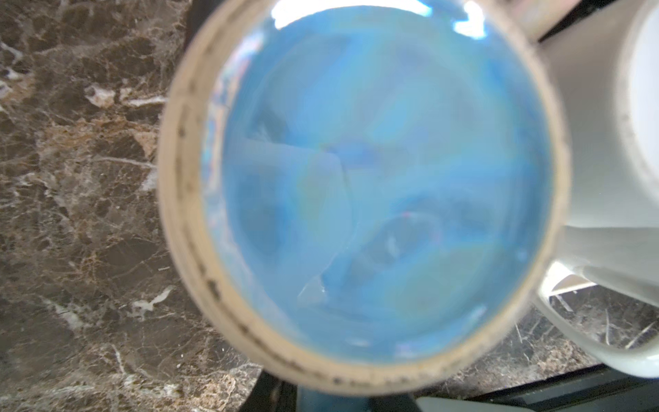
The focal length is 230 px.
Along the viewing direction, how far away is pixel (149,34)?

Roughly 14.4 cm from the viewpoint.

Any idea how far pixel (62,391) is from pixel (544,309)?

Close to 30.3 cm.

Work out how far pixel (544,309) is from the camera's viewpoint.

14.0 cm or so.

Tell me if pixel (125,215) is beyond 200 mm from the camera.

No

